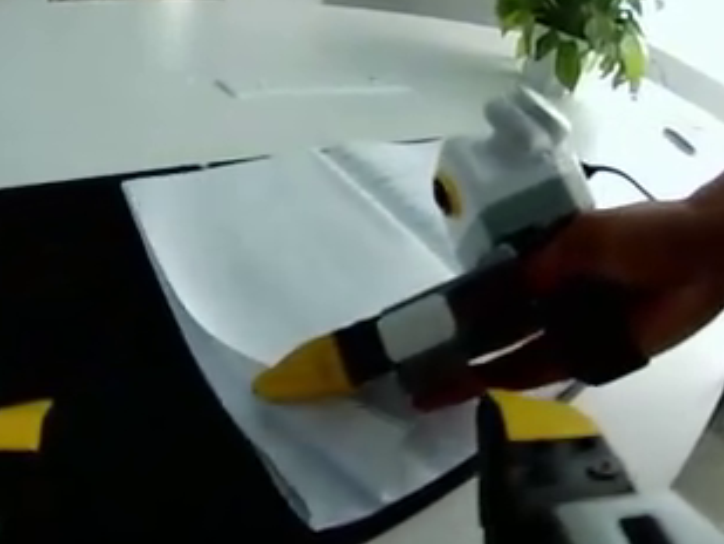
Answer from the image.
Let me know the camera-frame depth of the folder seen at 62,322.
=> 23.6 cm.
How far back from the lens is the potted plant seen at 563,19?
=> 82.1 cm.
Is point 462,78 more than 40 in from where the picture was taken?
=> Nope.
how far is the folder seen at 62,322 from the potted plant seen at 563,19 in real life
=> 96.3 cm.
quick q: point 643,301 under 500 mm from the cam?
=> Yep.
